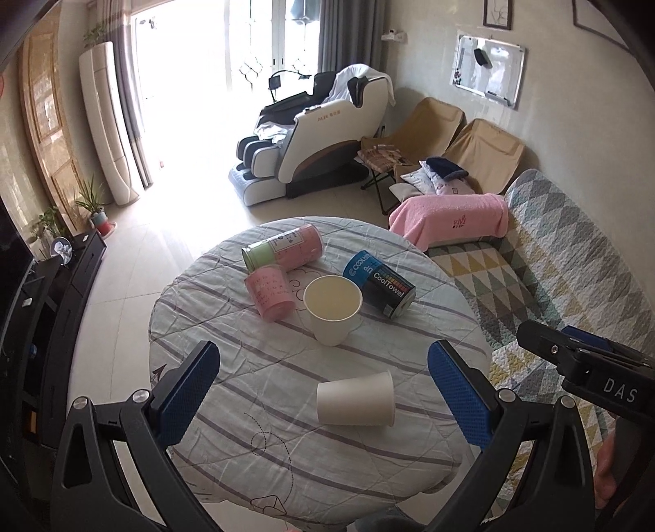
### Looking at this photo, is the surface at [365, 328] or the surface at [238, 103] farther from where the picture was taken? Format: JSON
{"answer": "surface at [238, 103]"}

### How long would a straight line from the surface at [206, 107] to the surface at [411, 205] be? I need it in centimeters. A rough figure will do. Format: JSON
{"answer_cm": 267}

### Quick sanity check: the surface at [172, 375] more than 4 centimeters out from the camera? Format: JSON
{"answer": true}

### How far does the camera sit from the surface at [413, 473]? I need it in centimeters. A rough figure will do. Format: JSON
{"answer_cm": 23}

